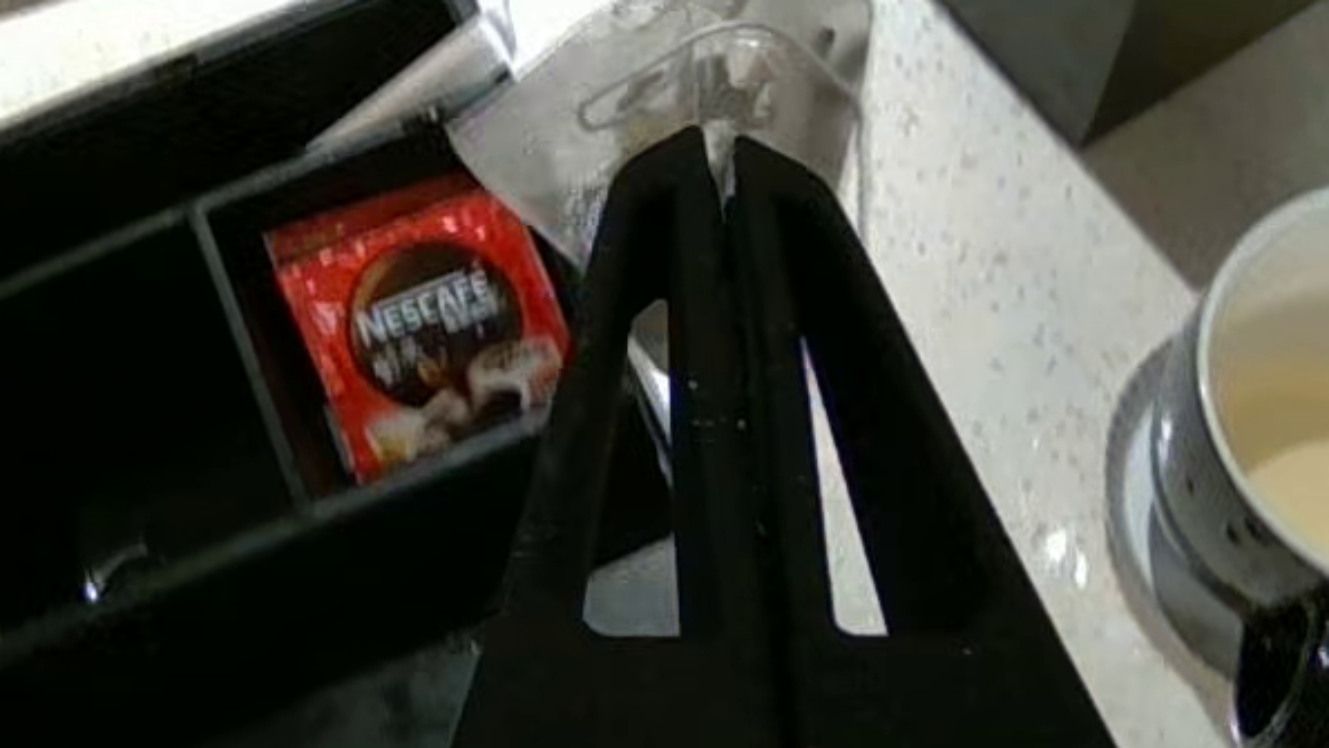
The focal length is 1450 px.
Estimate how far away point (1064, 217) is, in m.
0.416
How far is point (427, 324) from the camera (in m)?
0.370
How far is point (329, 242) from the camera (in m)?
0.369
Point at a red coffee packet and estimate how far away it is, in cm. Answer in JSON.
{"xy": [418, 291], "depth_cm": 36.9}
